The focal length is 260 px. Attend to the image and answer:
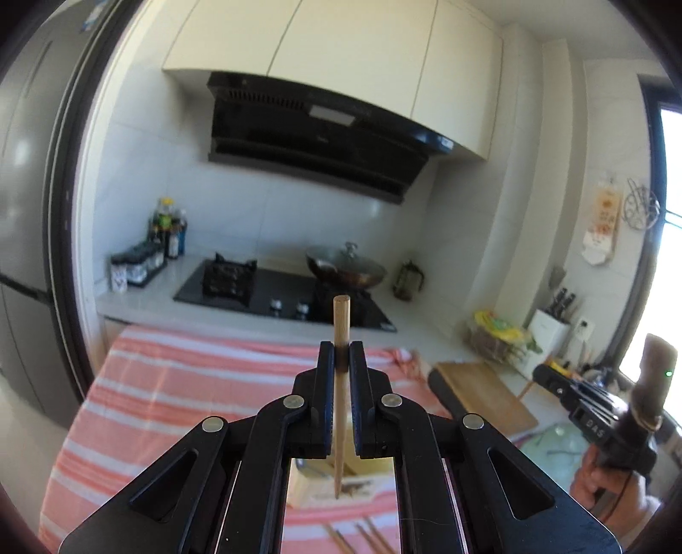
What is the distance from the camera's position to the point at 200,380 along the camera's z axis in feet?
1.670

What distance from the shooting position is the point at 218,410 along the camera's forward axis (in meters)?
0.451

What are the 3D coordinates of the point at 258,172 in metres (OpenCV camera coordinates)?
(-0.353, -0.485, 1.060)

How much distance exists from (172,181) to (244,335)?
32.97 inches

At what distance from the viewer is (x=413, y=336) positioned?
35.94 inches

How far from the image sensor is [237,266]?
95.5 centimetres

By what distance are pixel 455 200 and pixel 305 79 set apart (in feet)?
2.645

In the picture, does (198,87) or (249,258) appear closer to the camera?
(198,87)

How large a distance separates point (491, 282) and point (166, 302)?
1.159 m

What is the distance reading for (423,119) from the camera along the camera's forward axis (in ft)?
2.514

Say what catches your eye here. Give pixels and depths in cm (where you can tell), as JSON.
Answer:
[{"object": "pale wooden chopstick", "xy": [340, 384]}, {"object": "coral-and-white striped cloth", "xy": [171, 384], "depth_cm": 46.1}]

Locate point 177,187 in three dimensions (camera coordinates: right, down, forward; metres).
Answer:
(-0.734, -0.428, 0.980)

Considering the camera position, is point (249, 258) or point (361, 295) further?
point (249, 258)

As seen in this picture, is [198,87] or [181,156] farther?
[181,156]

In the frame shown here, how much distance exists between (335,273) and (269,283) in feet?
0.978

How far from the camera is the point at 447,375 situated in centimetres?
66.5

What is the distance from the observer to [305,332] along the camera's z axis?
75.5cm

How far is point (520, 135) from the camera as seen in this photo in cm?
73.6
